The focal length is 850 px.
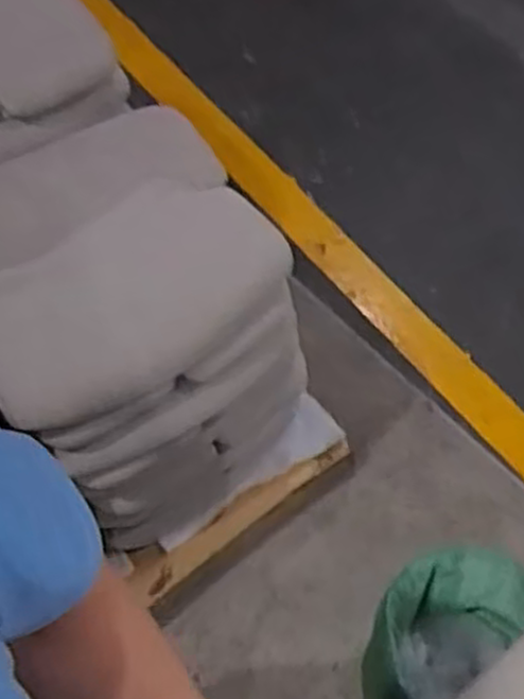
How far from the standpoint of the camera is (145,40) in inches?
90.41

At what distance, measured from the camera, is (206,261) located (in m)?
1.207

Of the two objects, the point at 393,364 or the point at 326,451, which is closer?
the point at 326,451

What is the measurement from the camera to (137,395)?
3.750 ft

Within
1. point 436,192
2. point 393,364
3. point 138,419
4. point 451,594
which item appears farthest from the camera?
point 436,192

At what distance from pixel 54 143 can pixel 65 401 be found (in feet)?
1.298

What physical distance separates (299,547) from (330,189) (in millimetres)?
917

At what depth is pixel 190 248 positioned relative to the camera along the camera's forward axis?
1214 millimetres

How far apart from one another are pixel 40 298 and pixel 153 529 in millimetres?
465

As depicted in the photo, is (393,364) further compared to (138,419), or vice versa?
(393,364)

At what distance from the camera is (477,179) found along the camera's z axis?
6.790ft

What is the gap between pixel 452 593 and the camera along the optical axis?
0.867 m

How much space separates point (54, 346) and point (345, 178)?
1111 millimetres

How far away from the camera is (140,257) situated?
1205 mm

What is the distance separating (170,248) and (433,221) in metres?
0.968

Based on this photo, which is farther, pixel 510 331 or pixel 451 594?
pixel 510 331

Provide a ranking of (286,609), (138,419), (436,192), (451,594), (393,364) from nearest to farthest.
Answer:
1. (451,594)
2. (138,419)
3. (286,609)
4. (393,364)
5. (436,192)

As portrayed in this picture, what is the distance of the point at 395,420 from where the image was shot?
168.4 centimetres

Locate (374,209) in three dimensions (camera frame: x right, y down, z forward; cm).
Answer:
(26.8, -32.7, 203.3)

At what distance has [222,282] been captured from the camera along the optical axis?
1197mm

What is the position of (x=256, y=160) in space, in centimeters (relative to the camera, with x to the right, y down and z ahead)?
(-1.1, -44.2, 207.2)

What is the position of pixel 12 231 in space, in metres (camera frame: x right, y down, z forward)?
(-0.359, -0.167, 1.274)
